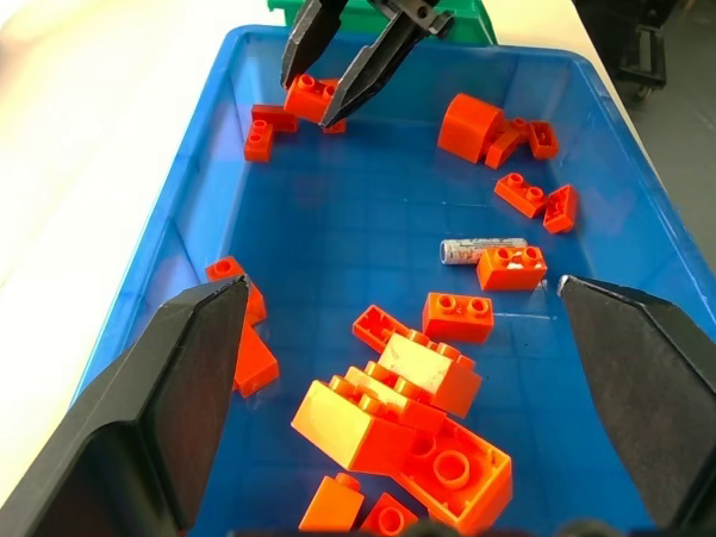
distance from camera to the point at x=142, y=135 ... 33.4 centimeters.
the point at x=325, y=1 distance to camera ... 28.1 centimeters.
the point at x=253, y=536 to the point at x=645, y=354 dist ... 6.4 centimeters.
